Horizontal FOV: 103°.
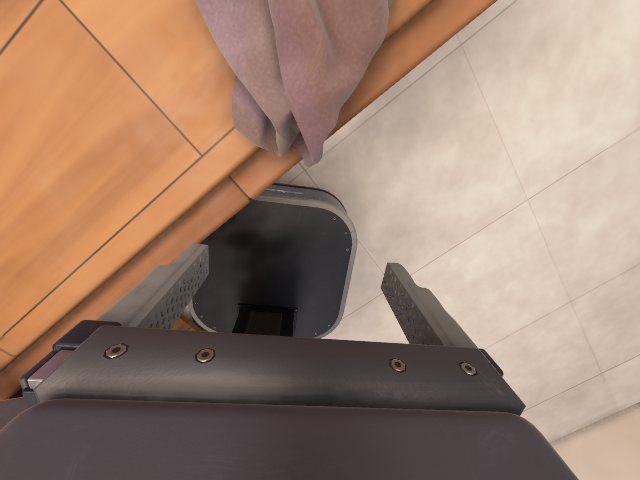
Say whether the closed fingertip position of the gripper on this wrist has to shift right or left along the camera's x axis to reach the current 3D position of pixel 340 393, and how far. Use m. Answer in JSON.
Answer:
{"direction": "right", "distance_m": 0.018}

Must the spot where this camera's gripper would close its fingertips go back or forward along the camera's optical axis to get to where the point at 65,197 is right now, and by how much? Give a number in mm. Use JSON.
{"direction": "forward", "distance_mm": 19}

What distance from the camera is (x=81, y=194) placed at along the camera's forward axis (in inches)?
7.13

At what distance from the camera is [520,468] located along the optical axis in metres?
0.049

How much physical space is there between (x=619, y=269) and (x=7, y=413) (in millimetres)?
1807

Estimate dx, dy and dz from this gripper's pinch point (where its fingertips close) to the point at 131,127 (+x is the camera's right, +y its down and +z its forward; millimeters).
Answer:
(-111, -91, 5)

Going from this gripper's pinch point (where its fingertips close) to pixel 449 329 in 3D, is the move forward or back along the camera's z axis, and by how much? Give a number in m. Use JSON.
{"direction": "back", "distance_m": 0.056}

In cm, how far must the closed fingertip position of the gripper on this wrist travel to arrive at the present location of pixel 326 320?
69.2

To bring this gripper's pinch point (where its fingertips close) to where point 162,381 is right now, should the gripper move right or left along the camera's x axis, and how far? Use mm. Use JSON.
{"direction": "left", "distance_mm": 22}

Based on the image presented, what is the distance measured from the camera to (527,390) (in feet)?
4.537

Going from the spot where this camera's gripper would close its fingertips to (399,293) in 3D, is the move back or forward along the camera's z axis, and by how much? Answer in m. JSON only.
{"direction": "back", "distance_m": 0.020}

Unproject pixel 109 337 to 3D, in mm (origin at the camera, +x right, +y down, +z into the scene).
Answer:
(-54, 25, 65)

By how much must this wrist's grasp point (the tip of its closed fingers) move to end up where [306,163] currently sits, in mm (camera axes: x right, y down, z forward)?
(4, -71, 16)

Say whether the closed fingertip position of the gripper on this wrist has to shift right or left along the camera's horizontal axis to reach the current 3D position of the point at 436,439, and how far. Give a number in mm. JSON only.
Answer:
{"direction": "right", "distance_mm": 37}

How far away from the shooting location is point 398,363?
0.070 meters

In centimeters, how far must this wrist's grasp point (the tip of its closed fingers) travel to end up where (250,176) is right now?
8.6

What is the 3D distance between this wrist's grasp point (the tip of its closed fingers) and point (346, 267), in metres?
0.592

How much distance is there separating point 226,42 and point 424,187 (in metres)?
0.905

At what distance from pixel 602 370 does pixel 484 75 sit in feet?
5.452

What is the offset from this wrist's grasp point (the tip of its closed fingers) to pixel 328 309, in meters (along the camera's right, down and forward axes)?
(0.040, 0.200, 0.634)
